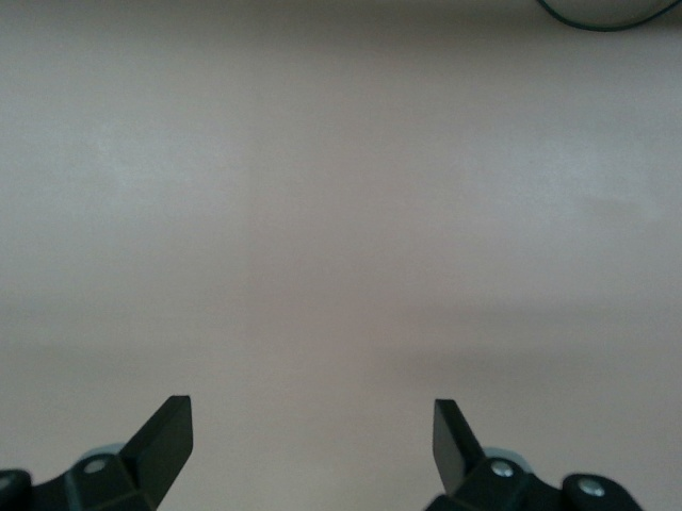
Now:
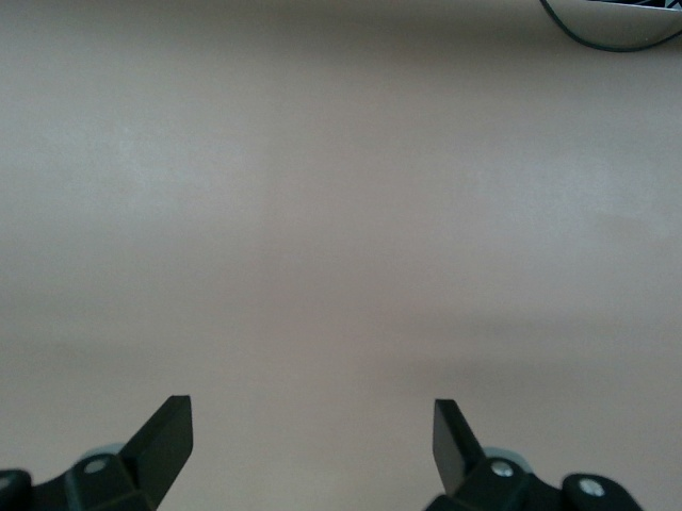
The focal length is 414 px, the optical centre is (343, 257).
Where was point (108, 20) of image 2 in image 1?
[80, 16]
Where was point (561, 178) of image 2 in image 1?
[549, 162]
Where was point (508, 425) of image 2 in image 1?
[503, 415]
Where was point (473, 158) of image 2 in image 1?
[459, 145]
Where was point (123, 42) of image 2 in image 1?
[97, 37]
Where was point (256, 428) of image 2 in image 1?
[247, 425]
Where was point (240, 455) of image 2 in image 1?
[232, 452]
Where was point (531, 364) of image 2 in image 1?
[524, 353]
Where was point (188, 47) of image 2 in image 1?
[163, 41]
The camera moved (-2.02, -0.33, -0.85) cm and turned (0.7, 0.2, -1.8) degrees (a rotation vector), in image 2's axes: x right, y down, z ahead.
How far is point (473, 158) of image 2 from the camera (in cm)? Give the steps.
Match in image 1: (459, 145)
Lens distortion: small
Corrected for the turn = (459, 145) rotated by (-0.7, -0.2, 1.8) degrees = (460, 154)
Parallax in x = 460 - 473 = -13 px
Pixels from centre = 460 - 343 = 117 px
Depth = (focal length × move right - pixels from centre × move ahead) / parallax = (414 × (-2.02) - 117 × (-0.85)) / (-13) = (-836.28 - (-99.45)) / (-13) = -736.83 / (-13) = 56.7 cm
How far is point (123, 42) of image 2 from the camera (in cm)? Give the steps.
Match in image 1: (97, 37)
Lens distortion: small
Corrected for the turn = (97, 37) rotated by (-0.7, -0.2, 1.8) degrees = (104, 35)
Parallax in x = 104 - 123 = -19 px
Pixels from centre = 104 - 343 = -239 px
Depth = (focal length × move right - pixels from centre × move ahead) / parallax = (414 × (-2.02) - (-239) × (-0.85)) / (-19) = (-836.28 - 203.15) / (-19) = -1039.43 / (-19) = 54.7 cm
